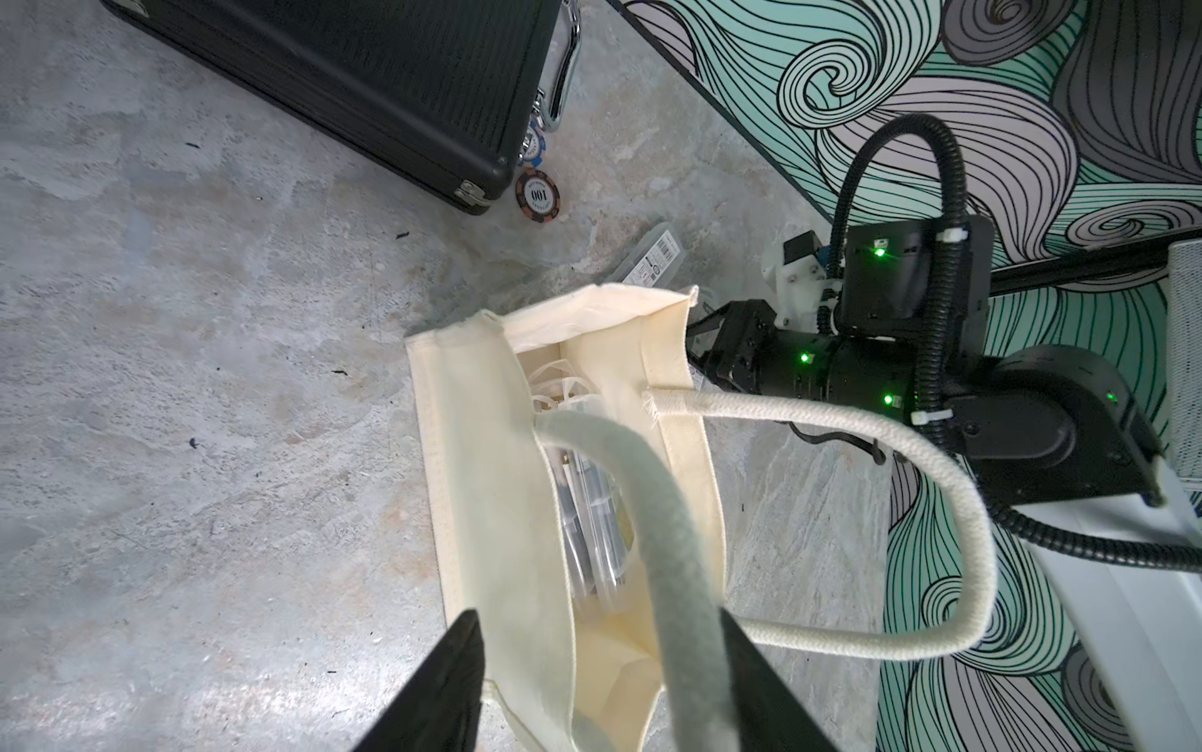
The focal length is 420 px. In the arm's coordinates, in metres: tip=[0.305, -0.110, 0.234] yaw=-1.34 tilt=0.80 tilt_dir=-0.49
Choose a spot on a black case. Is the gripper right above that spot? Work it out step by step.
Black case: at (390, 84)
Going straight down, the gripper lands at: (593, 620)
Gap right in the image ~ -0.027 m
Gap up in the image ~ 0.224 m
Image right, in the arm's axes = (cos(yaw), sin(yaw)) = (cos(-1.34), sin(-1.34)) = (0.229, -0.973)
Image up, in the arm's axes = (-sin(yaw), cos(yaw)) = (0.973, 0.229)
Move = gap right * image right + gap up * image up = -0.027 * (0.229, -0.973) + 0.224 * (0.973, 0.229) = (0.212, 0.078) m
New position = tip + move = (0.305, -0.110) + (0.212, 0.078) = (0.517, -0.032) m
Length of the move = sqrt(0.212**2 + 0.078**2) = 0.226 m
Lined up (within 0.02 m)? 0.226 >= 0.02, so no
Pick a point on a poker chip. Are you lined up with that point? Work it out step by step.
Poker chip: at (536, 196)
Going straight down, the gripper lands at: (593, 620)
Gap right in the image ~ 0.095 m (measured parallel to the ground, though from here the point appears left of the landing spot)
Gap up in the image ~ 0.223 m
Image right, in the arm's axes = (cos(yaw), sin(yaw)) = (cos(-1.34), sin(-1.34)) = (0.229, -0.973)
Image up, in the arm's axes = (-sin(yaw), cos(yaw)) = (0.973, 0.229)
Move = gap right * image right + gap up * image up = 0.095 * (0.229, -0.973) + 0.223 * (0.973, 0.229) = (0.239, -0.041) m
New position = tip + move = (0.305, -0.110) + (0.239, -0.041) = (0.544, -0.151) m
Length of the move = sqrt(0.239**2 + (-0.041)**2) = 0.242 m
Lined up (within 0.02 m)? 0.242 >= 0.02, so no
